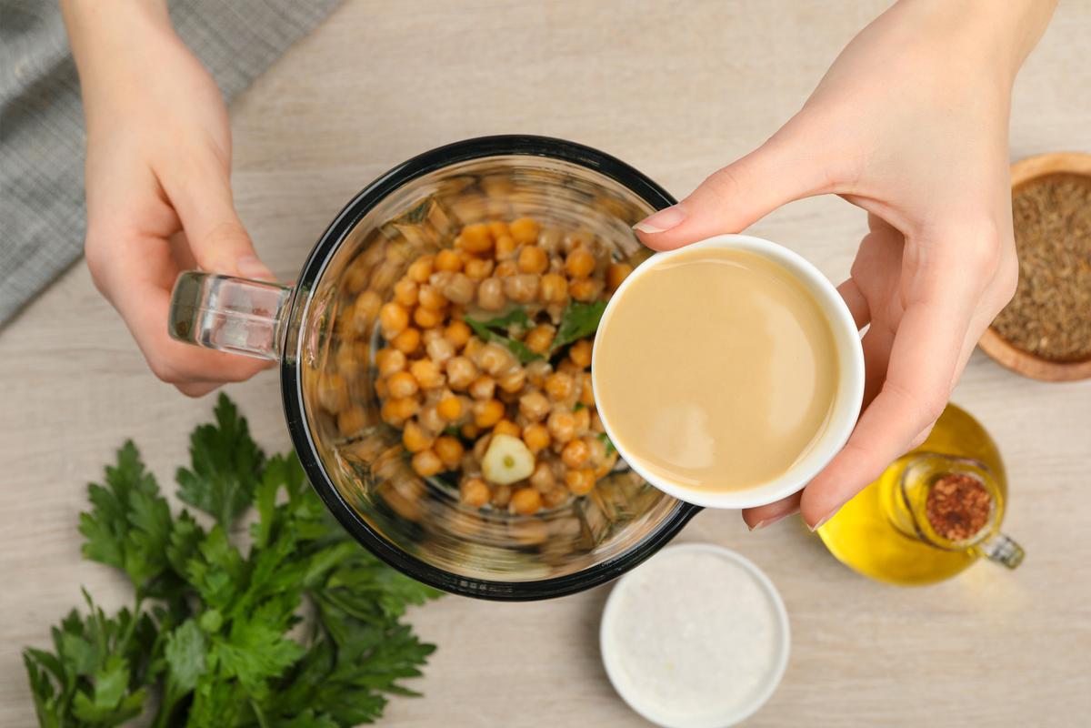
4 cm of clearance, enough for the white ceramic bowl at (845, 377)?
No

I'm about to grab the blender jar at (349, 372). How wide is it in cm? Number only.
15.2

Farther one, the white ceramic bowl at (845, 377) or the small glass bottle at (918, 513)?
small glass bottle

